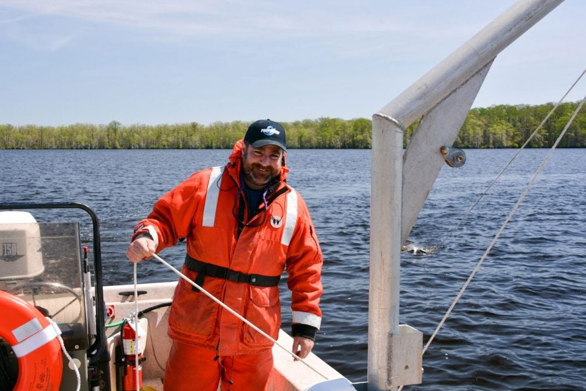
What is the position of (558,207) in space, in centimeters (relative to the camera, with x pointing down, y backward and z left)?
(42, -2108, -919)

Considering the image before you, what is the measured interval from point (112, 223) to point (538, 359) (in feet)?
41.7

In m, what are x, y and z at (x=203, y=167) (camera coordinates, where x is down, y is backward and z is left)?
(-2.16, -46.10, 6.76)

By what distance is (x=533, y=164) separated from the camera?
43.3m

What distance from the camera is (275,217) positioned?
3043mm

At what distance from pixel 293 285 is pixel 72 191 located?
82.9 ft

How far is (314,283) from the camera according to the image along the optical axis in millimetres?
3098

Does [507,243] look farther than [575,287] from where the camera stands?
Yes

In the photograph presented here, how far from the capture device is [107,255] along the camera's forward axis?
1258 centimetres

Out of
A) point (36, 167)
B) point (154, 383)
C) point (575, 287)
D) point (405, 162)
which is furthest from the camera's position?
point (36, 167)

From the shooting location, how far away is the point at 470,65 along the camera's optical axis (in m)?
2.02

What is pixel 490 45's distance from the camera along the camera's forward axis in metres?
2.00

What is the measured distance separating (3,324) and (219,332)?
96 cm

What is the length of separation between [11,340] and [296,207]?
4.72ft

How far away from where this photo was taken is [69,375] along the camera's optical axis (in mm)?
2829

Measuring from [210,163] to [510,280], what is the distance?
43.7m

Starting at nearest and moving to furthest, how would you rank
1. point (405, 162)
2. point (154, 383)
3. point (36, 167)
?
point (405, 162), point (154, 383), point (36, 167)

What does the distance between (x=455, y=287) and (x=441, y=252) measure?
9.79ft

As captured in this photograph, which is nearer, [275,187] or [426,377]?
[275,187]

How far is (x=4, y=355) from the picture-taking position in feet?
8.64

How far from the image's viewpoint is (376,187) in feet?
6.93

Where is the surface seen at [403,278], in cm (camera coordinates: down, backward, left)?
(148, -1076, -195)

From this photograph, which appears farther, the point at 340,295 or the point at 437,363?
the point at 340,295
